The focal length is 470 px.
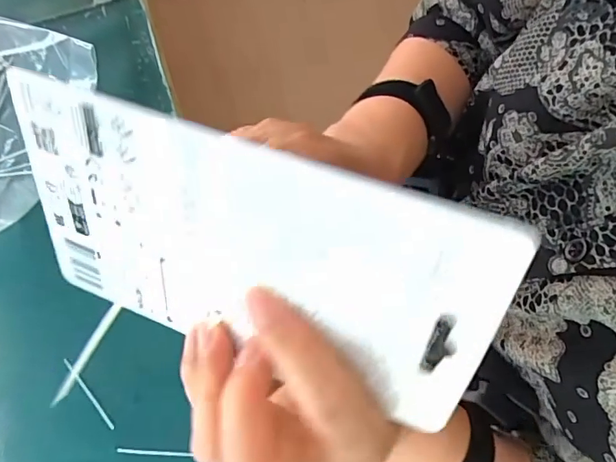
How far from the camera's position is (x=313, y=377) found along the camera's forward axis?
15.7 cm

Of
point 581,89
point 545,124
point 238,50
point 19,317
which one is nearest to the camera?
point 581,89

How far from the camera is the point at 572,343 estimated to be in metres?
0.233

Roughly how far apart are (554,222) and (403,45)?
0.569 ft

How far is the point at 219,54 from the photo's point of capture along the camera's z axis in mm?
2248

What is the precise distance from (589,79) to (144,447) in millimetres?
363

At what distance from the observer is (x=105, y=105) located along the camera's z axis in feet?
0.512

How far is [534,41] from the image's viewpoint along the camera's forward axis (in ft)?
0.790

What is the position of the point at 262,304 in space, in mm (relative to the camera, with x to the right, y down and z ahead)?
(-16, 26, 166)

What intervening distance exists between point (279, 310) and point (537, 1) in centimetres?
22.7

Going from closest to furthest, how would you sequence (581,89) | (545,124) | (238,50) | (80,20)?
(581,89), (545,124), (80,20), (238,50)

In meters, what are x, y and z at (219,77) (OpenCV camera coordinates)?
(-0.431, -0.746, 2.334)

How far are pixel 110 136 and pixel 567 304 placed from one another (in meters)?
0.212

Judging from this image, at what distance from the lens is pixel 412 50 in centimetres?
33.2

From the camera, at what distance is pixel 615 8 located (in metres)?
0.200

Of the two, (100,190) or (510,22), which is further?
(510,22)

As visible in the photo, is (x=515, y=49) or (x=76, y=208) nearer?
(x=76, y=208)

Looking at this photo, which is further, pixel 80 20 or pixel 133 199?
pixel 80 20

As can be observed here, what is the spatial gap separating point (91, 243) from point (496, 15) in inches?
9.98

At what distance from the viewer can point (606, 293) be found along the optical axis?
20.6 cm

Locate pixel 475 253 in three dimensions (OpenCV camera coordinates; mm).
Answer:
(46, 6, 128)

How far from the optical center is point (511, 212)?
26.1cm

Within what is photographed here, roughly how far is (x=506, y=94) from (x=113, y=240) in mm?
213
